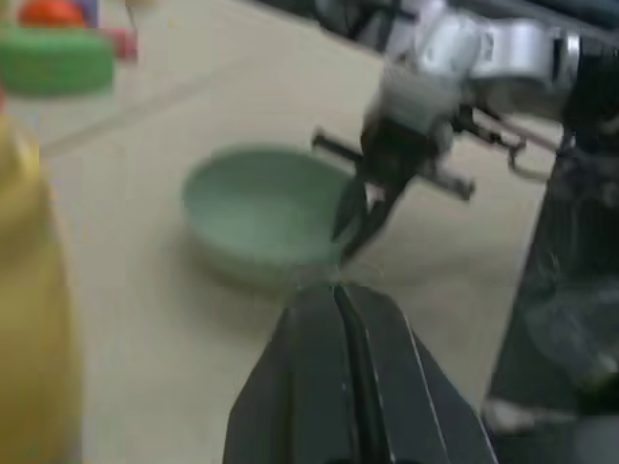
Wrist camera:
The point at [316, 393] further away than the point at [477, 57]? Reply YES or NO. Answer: NO
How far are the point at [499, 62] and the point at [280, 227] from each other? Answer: around 18.6 cm
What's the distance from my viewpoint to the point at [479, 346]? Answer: around 35.9 cm
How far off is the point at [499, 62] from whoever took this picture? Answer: around 34.9 cm
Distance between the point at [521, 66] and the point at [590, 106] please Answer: around 6.0 cm
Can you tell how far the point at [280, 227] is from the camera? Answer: around 40.0 cm
